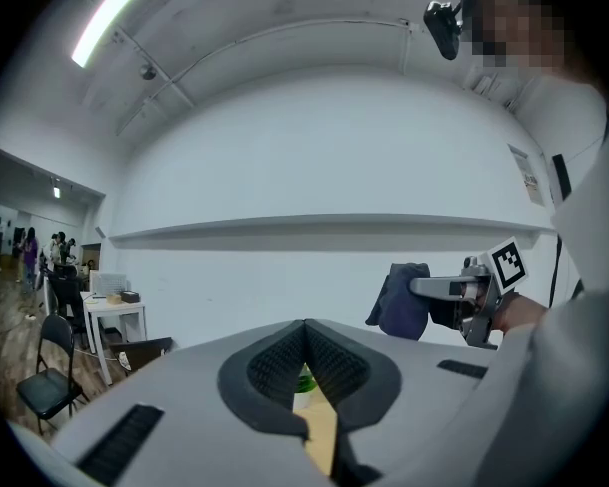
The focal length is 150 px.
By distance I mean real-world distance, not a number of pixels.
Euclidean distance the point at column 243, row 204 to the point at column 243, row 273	41.7 cm.
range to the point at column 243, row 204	77.3 cm.
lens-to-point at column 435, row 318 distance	20.2 cm.
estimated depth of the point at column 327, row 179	71.3 cm.
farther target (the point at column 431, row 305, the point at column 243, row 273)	The point at column 243, row 273.
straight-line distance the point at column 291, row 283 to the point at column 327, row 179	58.6 cm.
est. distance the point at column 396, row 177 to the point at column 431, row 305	67.6 cm.
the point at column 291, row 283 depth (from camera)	82.4 cm.
